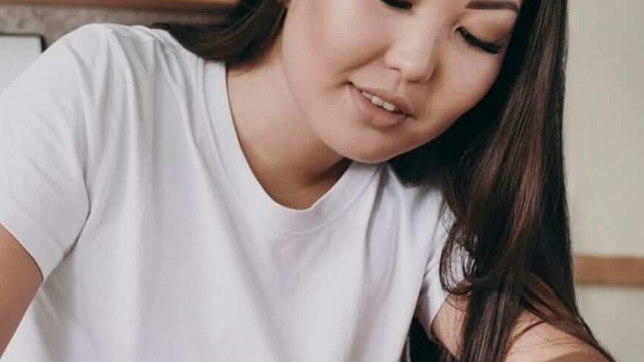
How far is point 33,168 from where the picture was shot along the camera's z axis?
105cm

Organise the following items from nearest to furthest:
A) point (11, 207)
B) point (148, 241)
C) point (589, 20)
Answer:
point (11, 207) → point (148, 241) → point (589, 20)

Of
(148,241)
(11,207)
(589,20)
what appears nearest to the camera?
(11,207)

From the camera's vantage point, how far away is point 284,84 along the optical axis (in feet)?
4.14

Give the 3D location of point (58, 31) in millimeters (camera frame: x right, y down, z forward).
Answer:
(-500, -285, 2349)

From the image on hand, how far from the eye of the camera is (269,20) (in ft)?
4.17

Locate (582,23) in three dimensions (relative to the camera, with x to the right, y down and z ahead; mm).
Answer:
(547, -333, 2716)

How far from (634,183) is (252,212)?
5.46 ft

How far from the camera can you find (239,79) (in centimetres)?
130

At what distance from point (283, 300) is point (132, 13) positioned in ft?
4.13

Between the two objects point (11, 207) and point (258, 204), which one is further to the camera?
point (258, 204)

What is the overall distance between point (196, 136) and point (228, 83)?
8cm

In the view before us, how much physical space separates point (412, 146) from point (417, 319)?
0.30 meters

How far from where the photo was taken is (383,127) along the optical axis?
3.64 ft

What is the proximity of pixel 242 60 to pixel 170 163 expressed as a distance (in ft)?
0.49

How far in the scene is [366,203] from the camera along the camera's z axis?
1320mm

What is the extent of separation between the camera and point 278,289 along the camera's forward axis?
1.26 m

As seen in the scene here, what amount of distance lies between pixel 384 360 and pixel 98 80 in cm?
42

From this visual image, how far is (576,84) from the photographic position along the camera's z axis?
8.86 ft

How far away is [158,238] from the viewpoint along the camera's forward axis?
1200 millimetres

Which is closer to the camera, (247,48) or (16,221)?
(16,221)

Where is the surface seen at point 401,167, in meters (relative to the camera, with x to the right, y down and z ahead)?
(0.08, -0.01, 1.36)
